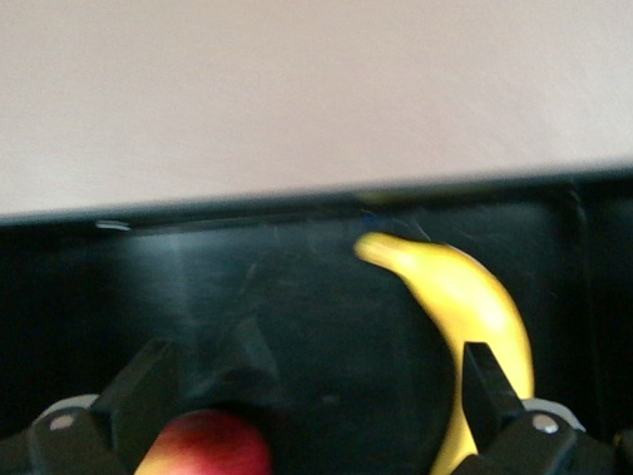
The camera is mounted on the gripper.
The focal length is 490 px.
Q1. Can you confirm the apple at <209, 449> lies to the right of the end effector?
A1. No

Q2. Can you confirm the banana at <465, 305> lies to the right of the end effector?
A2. Yes

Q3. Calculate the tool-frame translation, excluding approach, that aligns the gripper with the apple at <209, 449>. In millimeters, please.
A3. Left by 57 mm and down by 70 mm

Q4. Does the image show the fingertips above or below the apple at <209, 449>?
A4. Above

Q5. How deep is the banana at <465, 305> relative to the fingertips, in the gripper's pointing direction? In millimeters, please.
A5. 82 mm

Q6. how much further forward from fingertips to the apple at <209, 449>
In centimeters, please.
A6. 6.1 cm

